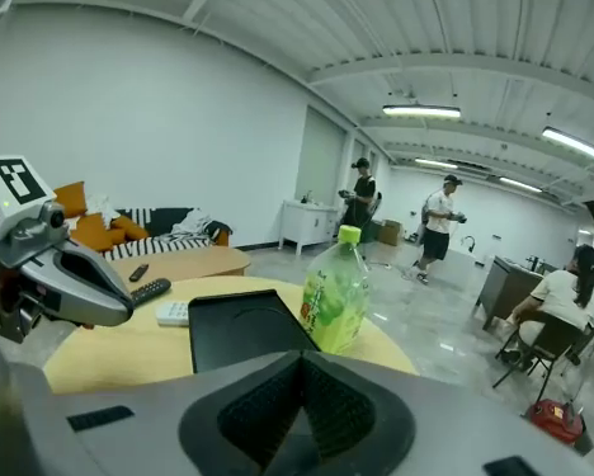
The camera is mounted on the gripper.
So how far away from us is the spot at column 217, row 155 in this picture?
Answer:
2.163 m
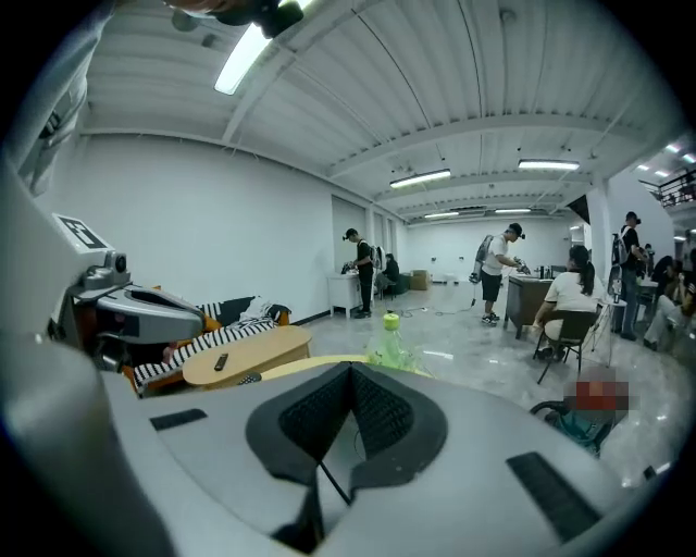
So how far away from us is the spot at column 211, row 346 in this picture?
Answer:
1.198 m
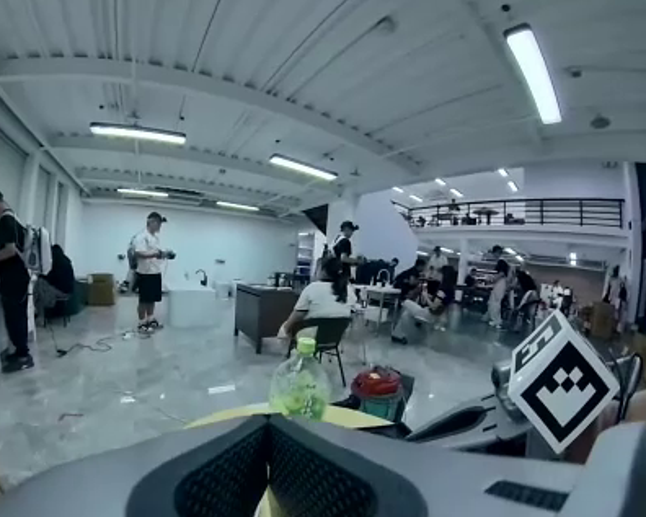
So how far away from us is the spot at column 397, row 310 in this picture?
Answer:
4.269 m
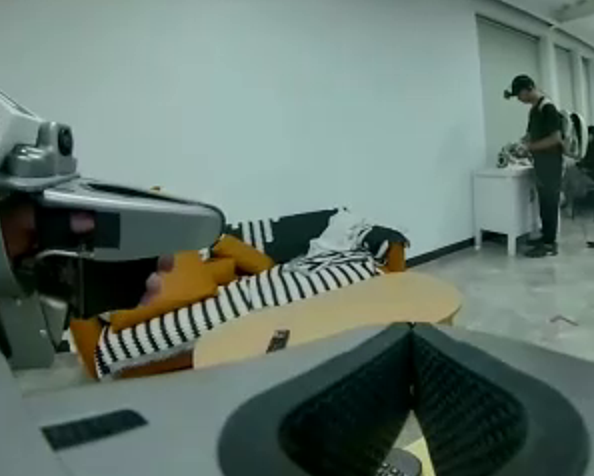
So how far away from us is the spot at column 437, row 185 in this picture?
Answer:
2.419 m
